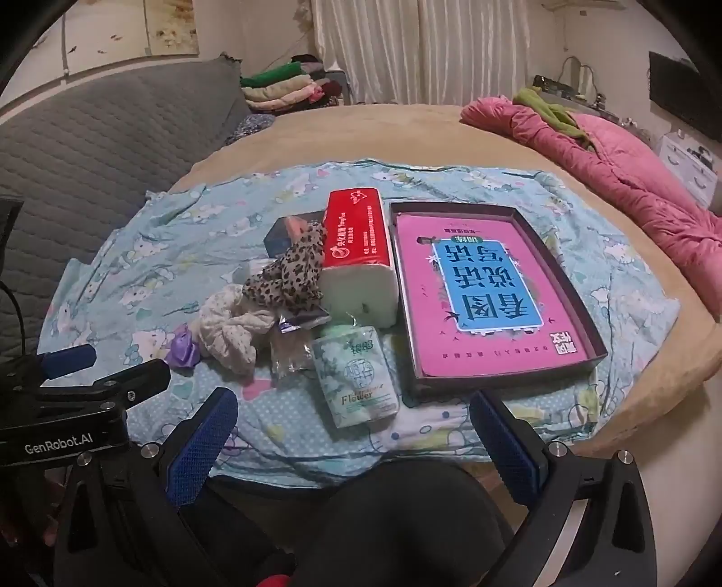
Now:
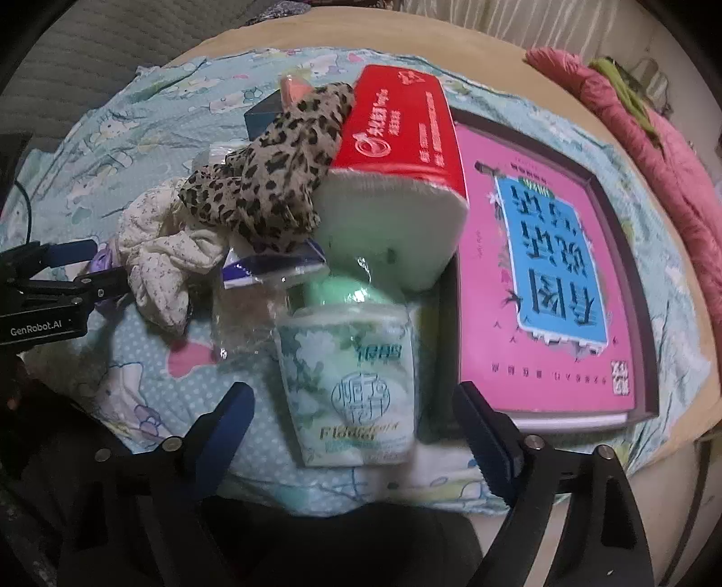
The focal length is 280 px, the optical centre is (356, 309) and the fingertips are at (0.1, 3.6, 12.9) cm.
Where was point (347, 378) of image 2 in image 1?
[349, 363]
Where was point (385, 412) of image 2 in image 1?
[373, 379]
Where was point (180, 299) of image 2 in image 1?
[251, 348]
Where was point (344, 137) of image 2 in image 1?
[326, 251]
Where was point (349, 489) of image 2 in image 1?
[368, 448]
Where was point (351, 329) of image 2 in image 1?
[346, 338]
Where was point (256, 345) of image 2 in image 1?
[300, 365]
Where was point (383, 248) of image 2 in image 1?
[359, 304]
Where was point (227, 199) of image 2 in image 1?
[273, 291]
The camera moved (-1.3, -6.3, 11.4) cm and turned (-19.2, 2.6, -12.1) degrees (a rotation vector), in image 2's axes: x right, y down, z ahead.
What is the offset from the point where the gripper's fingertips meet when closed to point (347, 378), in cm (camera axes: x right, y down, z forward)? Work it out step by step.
Same point in image 1: (349, 363)
Lens distortion: small
Corrected for the turn = (349, 363) rotated by (19.2, -2.6, 12.1) degrees = (335, 265)
Disparity in y = 265 - 378 = -113 px
Pixels from centre = 265 - 309 = -44 px
Depth = (focal length * move down - pixels from centre * move ahead) / disparity = (280 * (-6.3) - (-44) * 11.4) / (-113) = (-1764 - (-501.6)) / (-113) = -1262.4 / (-113) = 11.2 cm
Right of the camera = (x - centre x) * depth / focal length = (347 - 356) * 11.2 / 280 = -0.4 cm
Down from the camera = (y - centre y) * depth / focal length = (378 - 309) * 11.2 / 280 = 2.8 cm
Offset = (right, down, depth) - fingertips = (-0.4, 2.8, 11.2) - (0.1, 3.6, 12.9) = (-0.5, -0.8, -1.7) cm
Between the fingers? maybe
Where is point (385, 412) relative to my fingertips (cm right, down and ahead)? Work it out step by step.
Same point in image 1: (373, 379)
Lens distortion: small
Corrected for the turn = (373, 379) rotated by (19.2, -2.6, 12.1) degrees = (355, 285)
Disparity in y = 285 - 412 = -127 px
Pixels from centre = 285 - 309 = -24 px
Depth = (focal length * move down - pixels from centre * move ahead) / disparity = (280 * (-6.3) - (-24) * 11.4) / (-127) = (-1764 - (-273.6)) / (-127) = -1490.4 / (-127) = 11.7 cm
Right of the camera: about 1.3 cm
Down from the camera: about 4.6 cm
Offset = (right, down, depth) - fingertips = (1.3, 4.6, 11.7) - (0.1, 3.6, 12.9) = (1.2, 1.0, -1.2) cm
Between the fingers? yes
